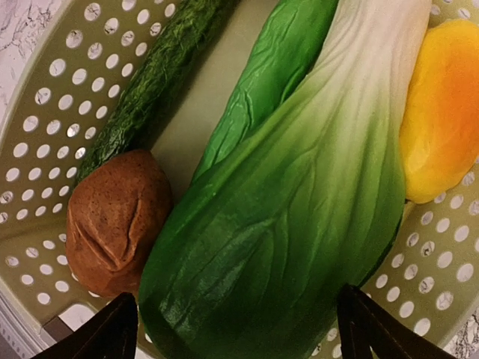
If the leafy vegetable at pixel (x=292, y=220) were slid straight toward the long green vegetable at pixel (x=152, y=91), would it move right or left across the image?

Left.

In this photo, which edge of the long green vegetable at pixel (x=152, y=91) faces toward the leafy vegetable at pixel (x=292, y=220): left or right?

Right.

